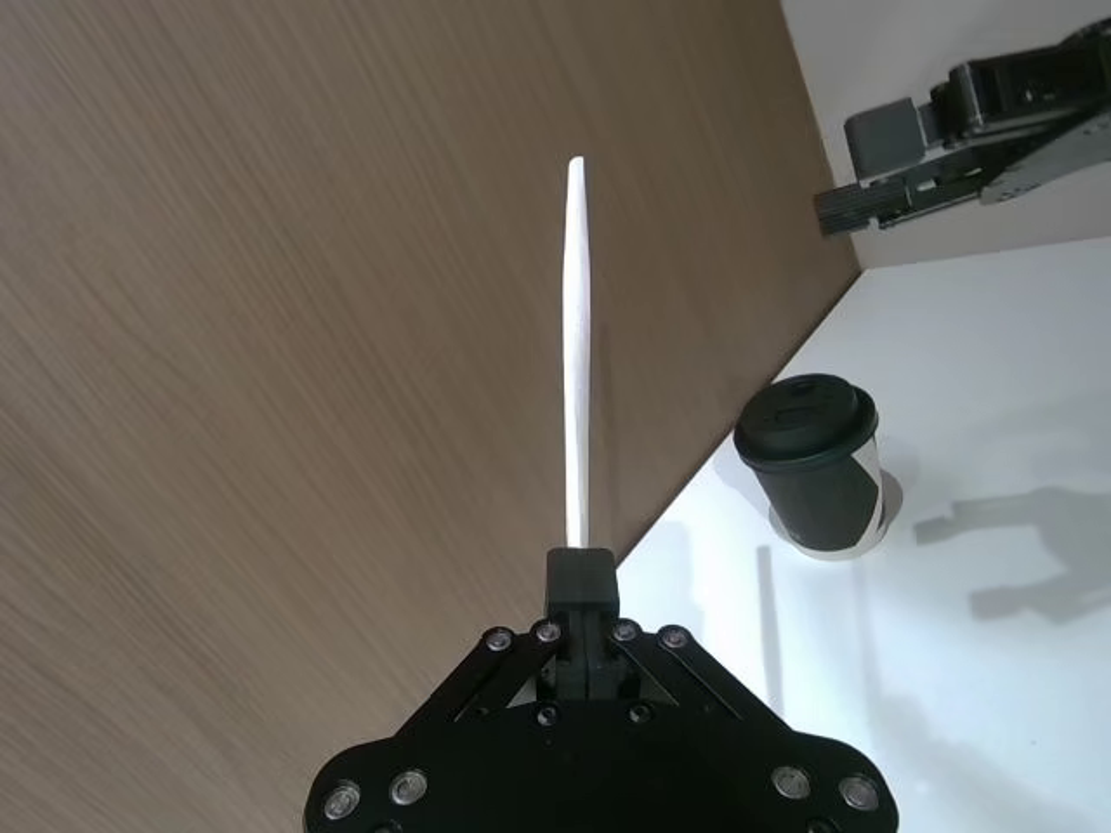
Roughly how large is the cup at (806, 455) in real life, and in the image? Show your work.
Physical size ≈ 12.1 cm
Edge pixels: (801, 375), (814, 555)
Apparent size = √((814 − 801)² + (555 − 375)²) = 180 px
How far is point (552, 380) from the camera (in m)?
0.510
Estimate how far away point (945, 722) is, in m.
0.336
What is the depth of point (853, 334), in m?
0.711
